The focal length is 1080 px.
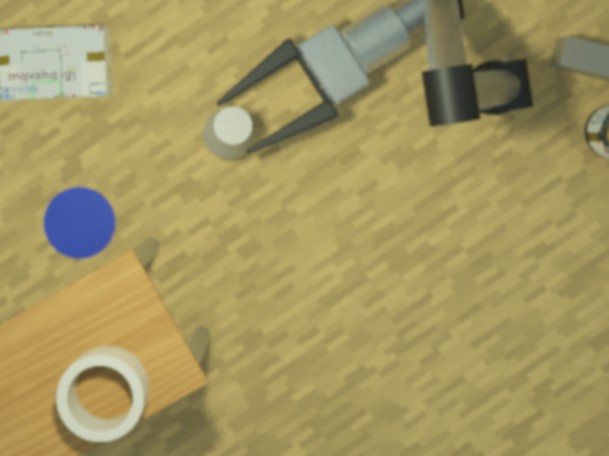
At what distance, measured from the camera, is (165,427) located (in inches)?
62.16

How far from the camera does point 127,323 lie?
1292mm

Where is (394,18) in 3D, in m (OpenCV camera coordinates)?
(0.116, -0.270, 1.384)

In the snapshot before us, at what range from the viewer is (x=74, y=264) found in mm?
1554

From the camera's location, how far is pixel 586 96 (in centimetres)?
153.1

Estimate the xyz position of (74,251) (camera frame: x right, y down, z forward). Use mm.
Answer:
(-328, 32, 1548)

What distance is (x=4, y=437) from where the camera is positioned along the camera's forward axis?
1306 millimetres

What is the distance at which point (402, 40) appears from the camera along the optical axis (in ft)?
4.570

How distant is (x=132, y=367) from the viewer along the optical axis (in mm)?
1254

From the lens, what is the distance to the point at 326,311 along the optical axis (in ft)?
5.125

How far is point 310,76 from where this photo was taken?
54.92 inches
